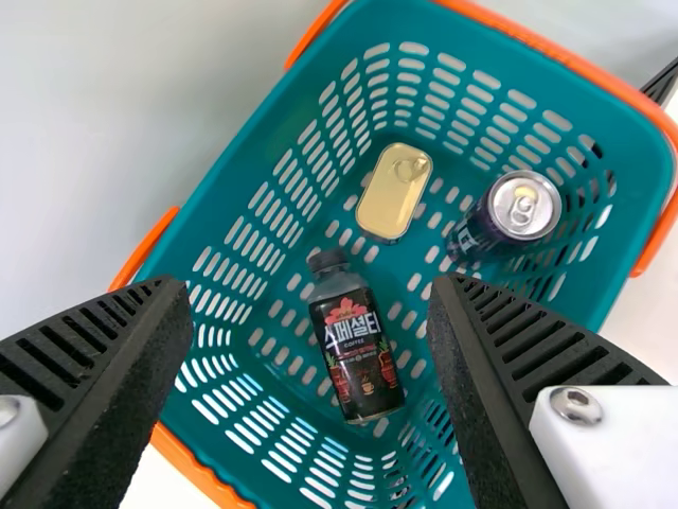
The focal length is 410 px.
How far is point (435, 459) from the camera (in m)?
0.318
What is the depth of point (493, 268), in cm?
43.8
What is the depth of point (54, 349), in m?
0.083
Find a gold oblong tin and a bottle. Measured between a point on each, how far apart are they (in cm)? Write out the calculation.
Gold oblong tin: pixel (389, 200), depth ~ 42.6 cm
Bottle: pixel (346, 322), depth ~ 38.2 cm
Offset across the image ~ 12.5 cm
Depth offset = 42.6 - 38.2 = 4.4 cm
Distance = sqrt(offset across the image**2 + depth offset**2) = sqrt(12.5**2 + 4.4**2) = 13.3 cm
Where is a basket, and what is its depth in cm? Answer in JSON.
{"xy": [446, 79], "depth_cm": 37.7}
